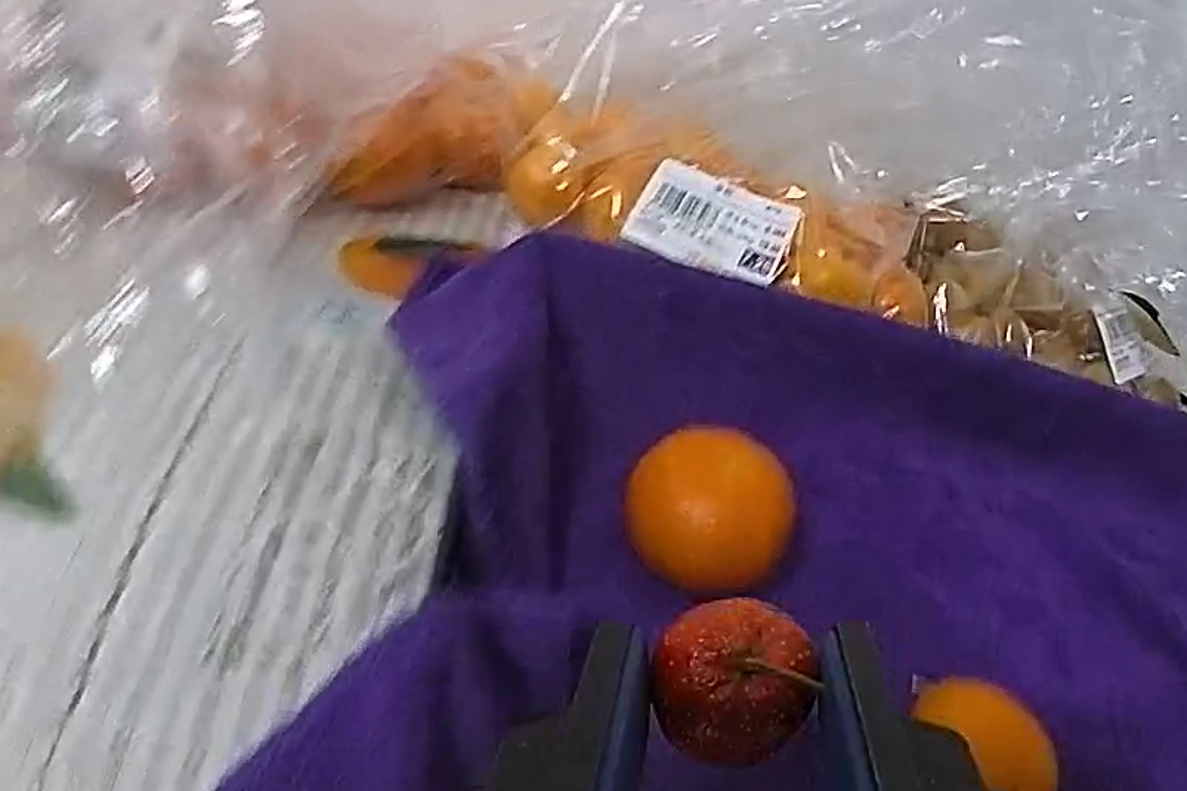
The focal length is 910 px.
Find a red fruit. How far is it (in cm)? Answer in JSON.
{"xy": [735, 679], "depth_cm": 11.0}
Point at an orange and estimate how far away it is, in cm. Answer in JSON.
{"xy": [710, 504], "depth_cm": 20.5}
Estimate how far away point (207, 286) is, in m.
0.238
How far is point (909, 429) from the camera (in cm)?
29.1
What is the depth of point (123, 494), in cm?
18.1
